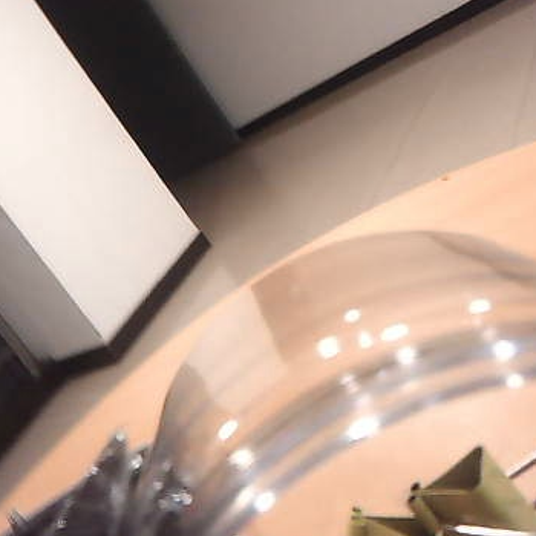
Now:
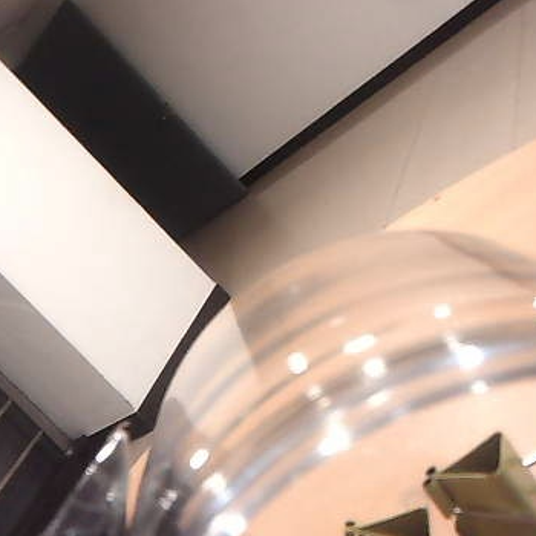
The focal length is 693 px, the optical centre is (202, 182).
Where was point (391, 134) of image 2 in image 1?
[395, 107]
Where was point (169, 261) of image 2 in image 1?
[156, 201]
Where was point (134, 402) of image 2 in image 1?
[105, 334]
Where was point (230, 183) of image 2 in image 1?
[226, 131]
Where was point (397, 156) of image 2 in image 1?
[397, 131]
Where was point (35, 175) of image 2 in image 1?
[35, 96]
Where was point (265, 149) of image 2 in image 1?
[267, 104]
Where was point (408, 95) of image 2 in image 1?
[418, 71]
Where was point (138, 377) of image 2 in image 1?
[112, 311]
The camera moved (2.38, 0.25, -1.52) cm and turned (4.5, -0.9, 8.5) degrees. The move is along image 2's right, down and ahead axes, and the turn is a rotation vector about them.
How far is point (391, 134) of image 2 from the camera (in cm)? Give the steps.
Match in image 1: (395, 107)
Lens distortion: small
With the camera's turn undone = (395, 107) rotated by (-4.5, 0.9, -8.5) degrees = (396, 133)
Disparity in x = 396 - 391 = 5 px, too small to triangulate
Depth by eye ≈ 407.5 cm
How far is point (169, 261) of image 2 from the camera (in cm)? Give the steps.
Match in image 1: (156, 201)
Lens distortion: small
With the camera's turn undone = (156, 201) rotated by (-4.5, 0.9, -8.5) degrees = (174, 261)
Disparity in x = 174 - 169 = 5 px, too small to triangulate
Depth by eye ≈ 364.1 cm
